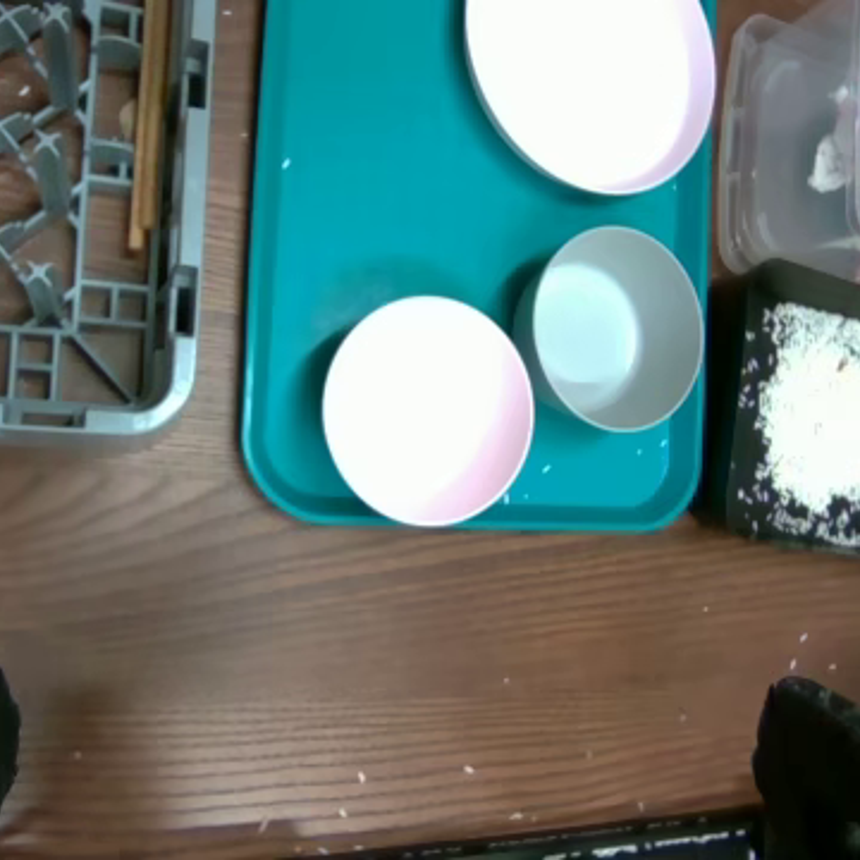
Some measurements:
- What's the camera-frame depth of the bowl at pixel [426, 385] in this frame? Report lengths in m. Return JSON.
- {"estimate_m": 0.434}
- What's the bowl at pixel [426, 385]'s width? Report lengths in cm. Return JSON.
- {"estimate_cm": 11.5}
